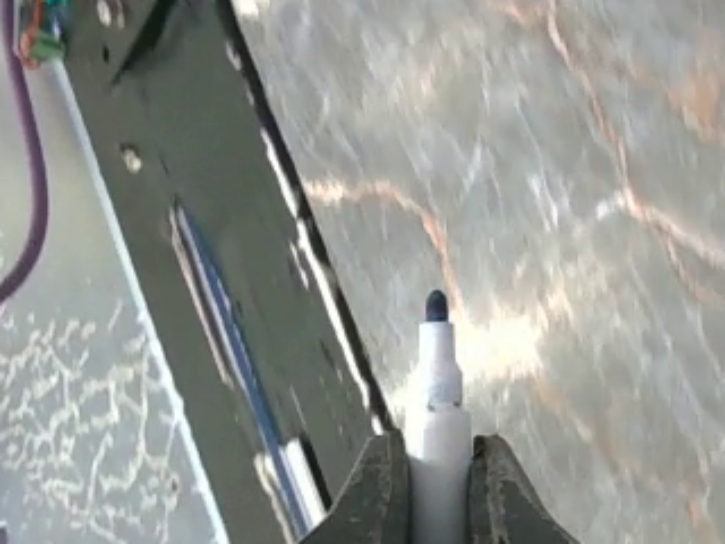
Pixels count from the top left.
Which of point (365, 341) and point (692, 427) is at the front, depth-wise? Point (692, 427)
Which of point (565, 98) and point (148, 261) is at the front, depth-wise? Point (565, 98)
Which of point (431, 504) and point (606, 483) is at the front, depth-wise? Point (431, 504)
how far away is point (565, 98) from point (365, 341)
Answer in mm. 104 mm
How much distance lies between point (148, 261) and point (606, 483), point to point in mm? 231 mm
